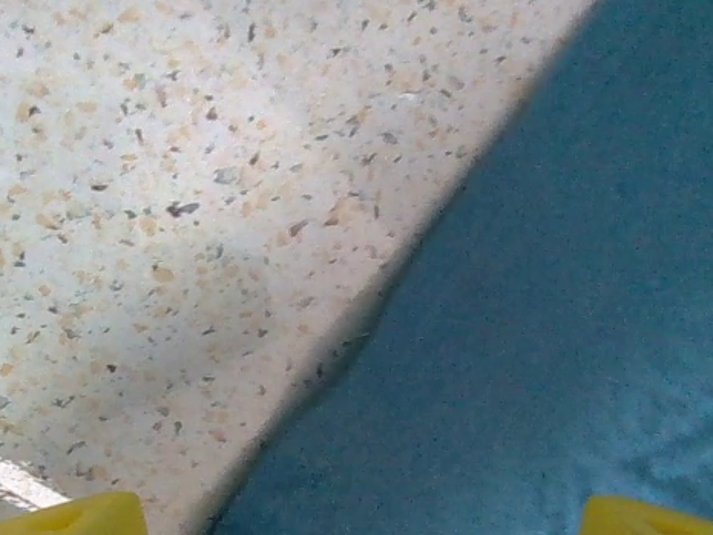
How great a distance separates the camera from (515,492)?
182 millimetres

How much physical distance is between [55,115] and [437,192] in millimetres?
88

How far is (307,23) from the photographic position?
0.131 meters

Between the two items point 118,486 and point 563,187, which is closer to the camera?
point 118,486

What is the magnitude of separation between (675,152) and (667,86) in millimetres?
20

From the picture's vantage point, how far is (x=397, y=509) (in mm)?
164

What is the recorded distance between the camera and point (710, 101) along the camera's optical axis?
18.6cm

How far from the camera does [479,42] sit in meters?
0.152

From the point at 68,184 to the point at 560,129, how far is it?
0.125 meters

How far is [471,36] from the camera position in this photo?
15.0 centimetres

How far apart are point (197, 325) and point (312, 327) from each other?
0.091 ft

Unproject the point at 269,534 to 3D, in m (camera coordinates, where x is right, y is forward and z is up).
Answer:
(-0.022, 0.146, -0.067)

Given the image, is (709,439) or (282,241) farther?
(709,439)

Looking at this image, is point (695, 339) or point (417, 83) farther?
point (695, 339)

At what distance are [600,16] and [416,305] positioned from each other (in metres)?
0.095

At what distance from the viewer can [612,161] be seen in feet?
0.576

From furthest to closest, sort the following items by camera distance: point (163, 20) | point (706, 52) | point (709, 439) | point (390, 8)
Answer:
point (709, 439), point (706, 52), point (390, 8), point (163, 20)

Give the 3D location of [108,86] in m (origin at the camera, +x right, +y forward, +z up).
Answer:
(-0.047, 0.115, 0.034)

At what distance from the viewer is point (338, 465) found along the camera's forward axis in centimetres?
15.2

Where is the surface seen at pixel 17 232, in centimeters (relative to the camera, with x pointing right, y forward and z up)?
(-6.4, 11.2, 0.7)

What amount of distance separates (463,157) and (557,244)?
0.133ft

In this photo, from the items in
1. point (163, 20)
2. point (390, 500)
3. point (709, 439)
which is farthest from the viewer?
point (709, 439)

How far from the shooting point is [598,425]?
0.190 m
